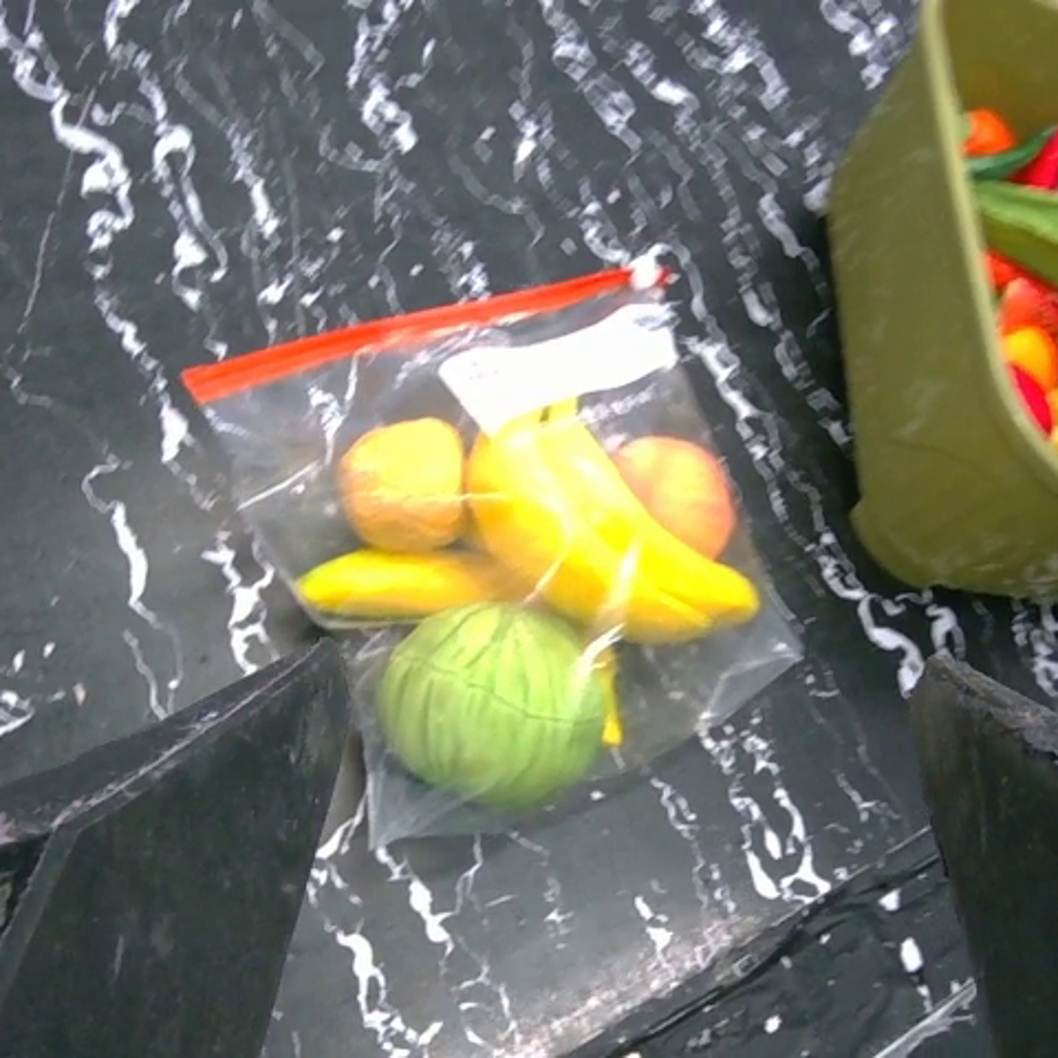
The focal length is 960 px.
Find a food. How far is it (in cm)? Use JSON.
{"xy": [404, 461], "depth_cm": 41.7}
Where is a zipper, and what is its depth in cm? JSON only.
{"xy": [574, 292], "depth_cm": 48.7}
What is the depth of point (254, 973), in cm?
11.4
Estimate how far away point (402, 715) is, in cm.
38.5
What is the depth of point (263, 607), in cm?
45.4
